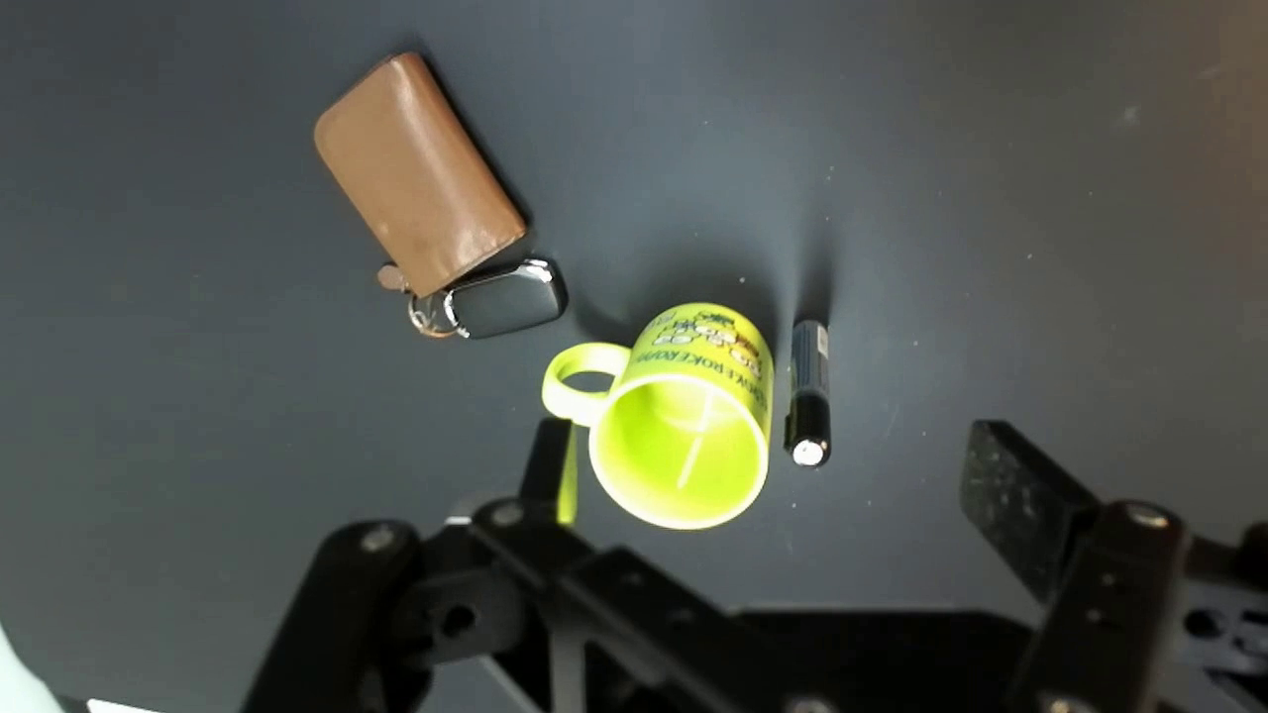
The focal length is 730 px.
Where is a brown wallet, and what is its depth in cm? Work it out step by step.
Position in the image: (416, 179)
Endpoints: (356, 85), (474, 265)
Apparent span = sqrt((474 - 356)**2 + (265 - 85)**2) = 215 px
Real span ~ 10.9 cm
Depth = focal length * real span / apparent span = 730 * 10.9 / 215 = 37.0 cm
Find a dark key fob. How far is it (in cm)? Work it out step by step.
Position in the image: (508, 300)
Endpoints: (496, 272), (513, 330)
Apparent span = sqrt((513 - 496)**2 + (330 - 272)**2) = 60 px
Real span ~ 3.7 cm
Depth = focal length * real span / apparent span = 730 * 3.7 / 60 = 45.0 cm
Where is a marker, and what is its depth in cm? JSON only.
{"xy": [807, 422], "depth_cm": 30.6}
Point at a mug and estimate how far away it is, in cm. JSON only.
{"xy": [676, 422], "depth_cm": 44.1}
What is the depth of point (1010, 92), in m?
0.340
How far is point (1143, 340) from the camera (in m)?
0.376
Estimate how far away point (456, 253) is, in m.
0.405
